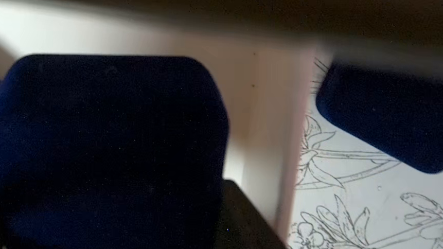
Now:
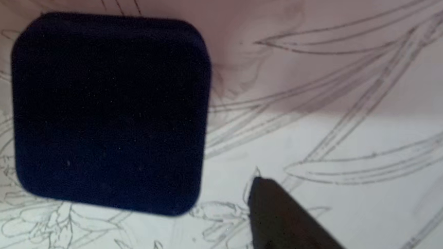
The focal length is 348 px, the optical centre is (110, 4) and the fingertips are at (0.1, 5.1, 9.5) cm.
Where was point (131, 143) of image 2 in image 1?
[419, 114]
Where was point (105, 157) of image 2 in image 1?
[397, 116]
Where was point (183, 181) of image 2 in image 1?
out of view
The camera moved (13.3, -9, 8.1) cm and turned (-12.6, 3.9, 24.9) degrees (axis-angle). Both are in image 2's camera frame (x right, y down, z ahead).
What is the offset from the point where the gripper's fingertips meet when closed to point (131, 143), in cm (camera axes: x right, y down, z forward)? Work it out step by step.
Match in image 1: (419, 114)
Lens distortion: small
With the camera's turn undone = (419, 114) rotated by (12.6, -3.9, -24.9) degrees = (379, -92)
Disparity in x = 379 - 131 = 248 px
Pixels from centre = 379 - 110 = 269 px
Depth = (focal length * move right - pixels from centre * move ahead) / disparity = (348 * 13.3 - 269 * 8.1) / 248 = (4628.4 - 2178.9) / 248 = 2449.5 / 248 = 9.9 cm
Right of the camera ~ 0.6 cm
Down from the camera ~ 3.7 cm
From the fingertips = (right, down, depth) - fingertips = (0.6, 3.7, 9.9) - (0.1, 5.1, 9.5) = (0.5, -1.4, 0.4) cm
Is that point where the fingertips would close? maybe
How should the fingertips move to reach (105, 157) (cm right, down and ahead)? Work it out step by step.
Match in image 1: (397, 116)
Lens distortion: small
With the camera's turn undone = (397, 116) rotated by (12.6, -3.9, -24.9) degrees = (361, -82)
Disparity in x = 361 - 105 = 256 px
Pixels from centre = 361 - 110 = 251 px
Depth = (focal length * move right - pixels from centre * move ahead) / disparity = (348 * 13.3 - 251 * 8.1) / 256 = (4628.4 - 2033.1) / 256 = 2595.3 / 256 = 10.1 cm
Right of the camera ~ -0.1 cm
Down from the camera ~ 4.2 cm
From the fingertips = (right, down, depth) - fingertips = (-0.1, 4.2, 10.1) - (0.1, 5.1, 9.5) = (-0.2, -0.9, 0.6) cm
Is that point where the fingertips would close? maybe
